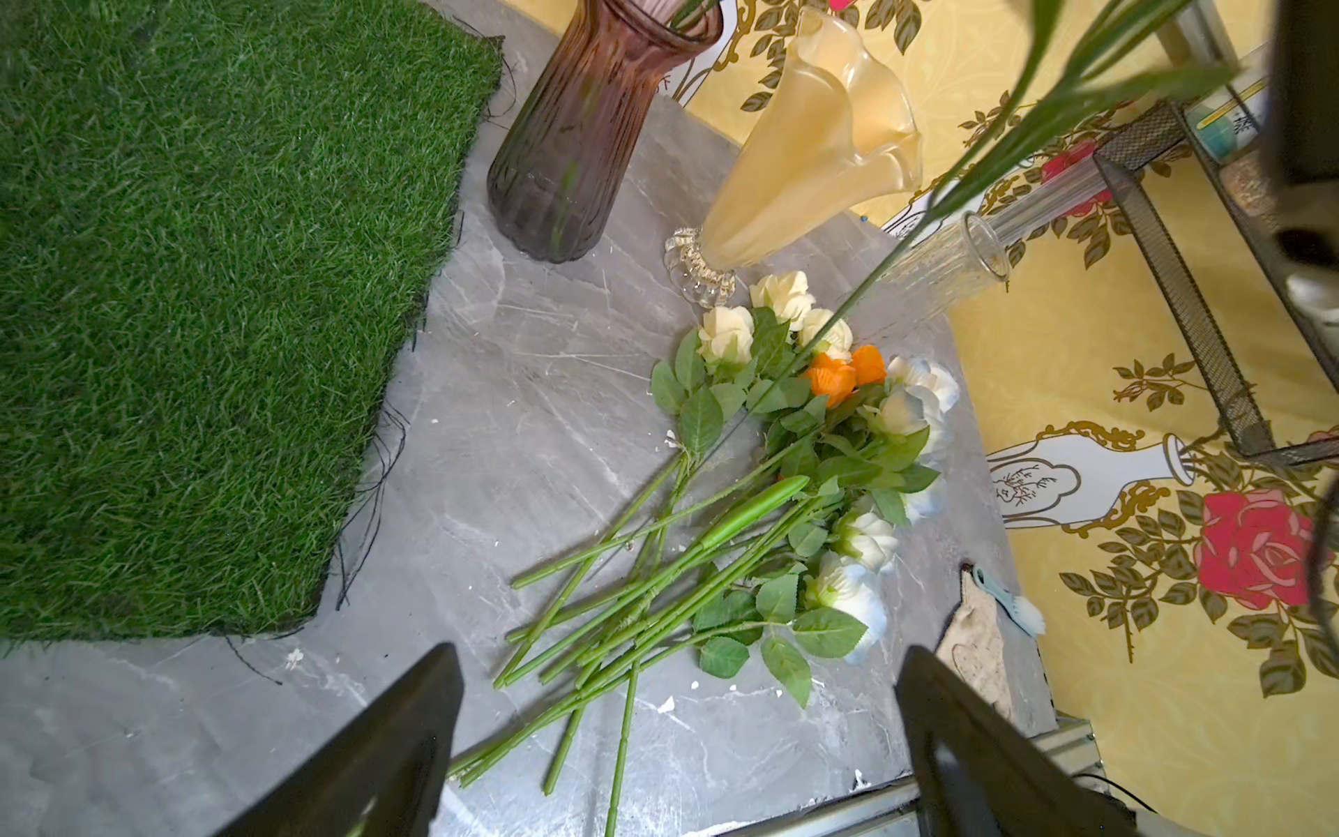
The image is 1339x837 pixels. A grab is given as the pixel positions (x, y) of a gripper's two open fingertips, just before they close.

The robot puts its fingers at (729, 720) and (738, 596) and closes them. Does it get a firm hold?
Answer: No

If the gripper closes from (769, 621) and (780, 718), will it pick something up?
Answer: Yes

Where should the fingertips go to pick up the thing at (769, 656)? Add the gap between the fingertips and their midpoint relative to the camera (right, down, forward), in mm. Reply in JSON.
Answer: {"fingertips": [[770, 730], [779, 612]], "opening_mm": 80, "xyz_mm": [81, 195, 372]}

